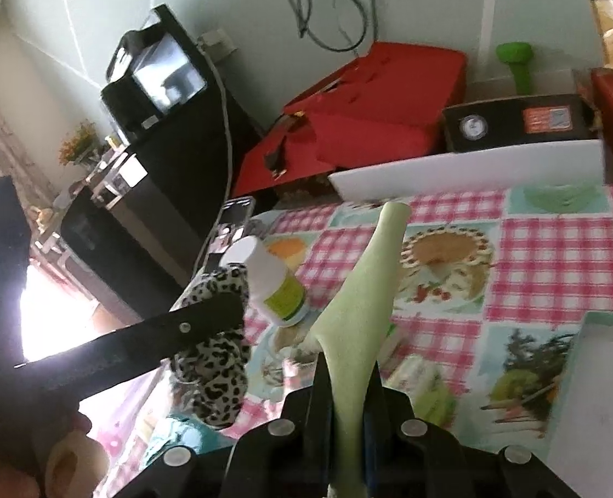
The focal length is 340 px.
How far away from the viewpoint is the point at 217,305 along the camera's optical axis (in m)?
0.164

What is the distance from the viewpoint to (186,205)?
74.6 centimetres

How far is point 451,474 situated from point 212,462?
5.7 cm

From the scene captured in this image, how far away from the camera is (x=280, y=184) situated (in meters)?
0.654

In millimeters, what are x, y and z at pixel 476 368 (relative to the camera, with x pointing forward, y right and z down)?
(219, 127, 89)

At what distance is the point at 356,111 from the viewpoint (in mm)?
461

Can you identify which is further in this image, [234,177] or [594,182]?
[234,177]

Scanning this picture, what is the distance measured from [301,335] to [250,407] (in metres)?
0.097

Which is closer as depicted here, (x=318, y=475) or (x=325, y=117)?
(x=318, y=475)

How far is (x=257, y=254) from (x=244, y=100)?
2.501 feet

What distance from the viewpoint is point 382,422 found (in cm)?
7.9

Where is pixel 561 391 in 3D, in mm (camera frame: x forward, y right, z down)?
(144, 149, 83)

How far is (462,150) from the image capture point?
1.243 ft

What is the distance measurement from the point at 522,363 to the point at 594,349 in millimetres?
58

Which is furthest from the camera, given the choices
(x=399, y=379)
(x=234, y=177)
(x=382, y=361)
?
(x=234, y=177)

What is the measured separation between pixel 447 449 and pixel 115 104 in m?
0.875

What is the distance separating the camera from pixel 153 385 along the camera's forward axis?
1.416 feet

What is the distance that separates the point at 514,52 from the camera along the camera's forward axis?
0.431 m

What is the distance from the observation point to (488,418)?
7.27 inches

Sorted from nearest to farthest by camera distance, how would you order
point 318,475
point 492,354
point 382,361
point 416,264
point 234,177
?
1. point 318,475
2. point 492,354
3. point 382,361
4. point 416,264
5. point 234,177

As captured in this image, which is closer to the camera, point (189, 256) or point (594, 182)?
point (594, 182)

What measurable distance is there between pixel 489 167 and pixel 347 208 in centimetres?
20.9

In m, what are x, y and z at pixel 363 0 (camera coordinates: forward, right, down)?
(0.558, 0.101, -0.523)
